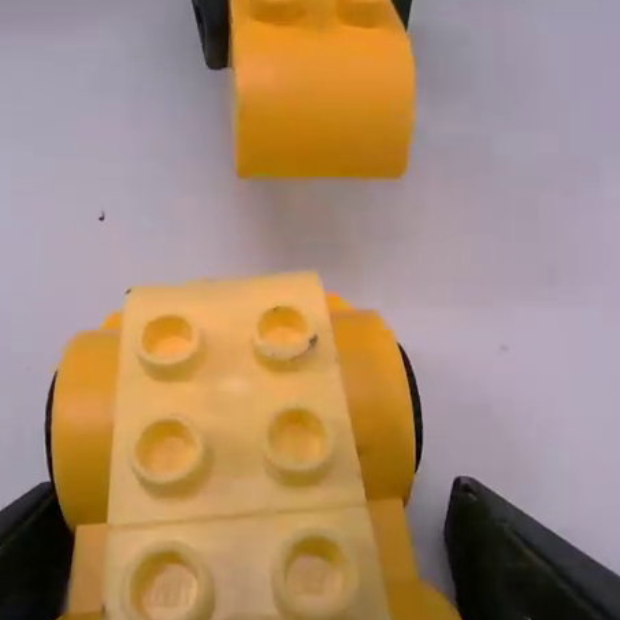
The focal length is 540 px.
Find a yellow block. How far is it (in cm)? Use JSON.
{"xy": [320, 47], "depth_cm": 9.2}
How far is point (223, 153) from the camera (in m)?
0.17
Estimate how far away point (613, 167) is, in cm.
16.0
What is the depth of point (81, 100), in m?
0.18
